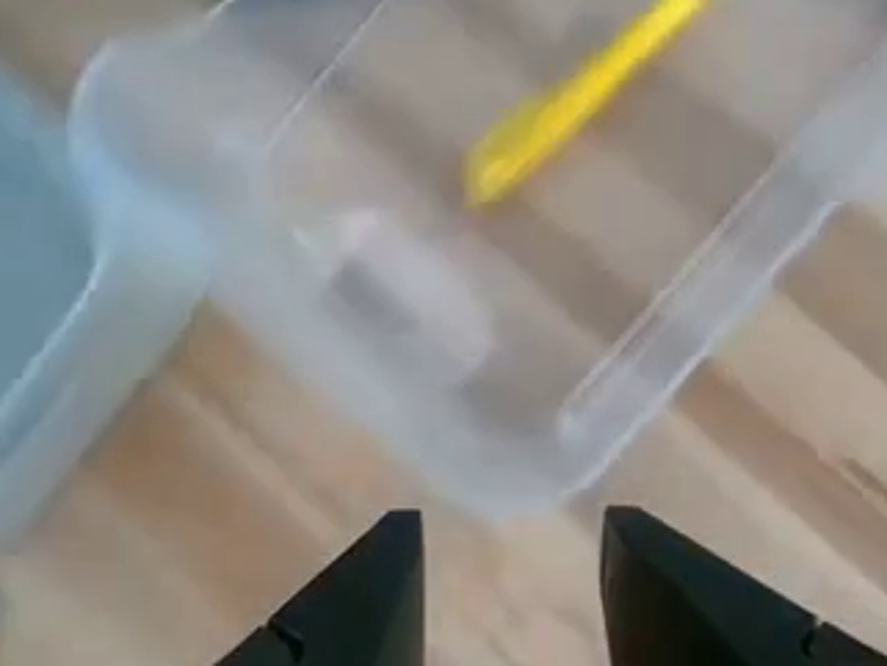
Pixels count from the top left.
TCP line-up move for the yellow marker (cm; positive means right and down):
[2.1, -3.7]
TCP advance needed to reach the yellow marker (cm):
17.1
